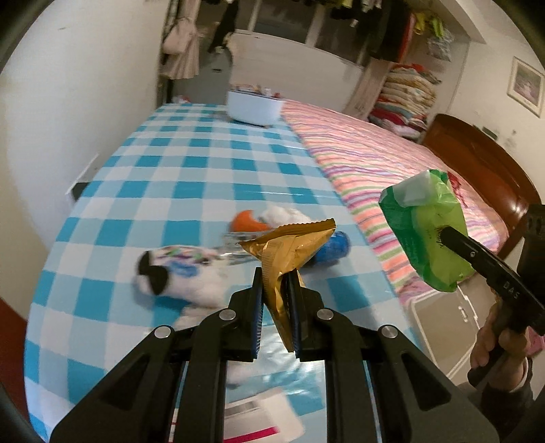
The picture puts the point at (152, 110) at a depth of 1.152 m.
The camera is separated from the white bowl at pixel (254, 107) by 0.631 m.
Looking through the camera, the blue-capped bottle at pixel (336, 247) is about 0.281 m away.
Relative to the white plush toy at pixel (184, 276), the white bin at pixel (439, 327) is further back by 0.143 m.
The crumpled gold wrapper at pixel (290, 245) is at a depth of 0.116 m.
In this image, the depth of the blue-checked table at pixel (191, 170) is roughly 0.407 m.
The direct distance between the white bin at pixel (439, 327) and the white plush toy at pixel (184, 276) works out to 0.533 m.
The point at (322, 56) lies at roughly 2.000 m from the camera.
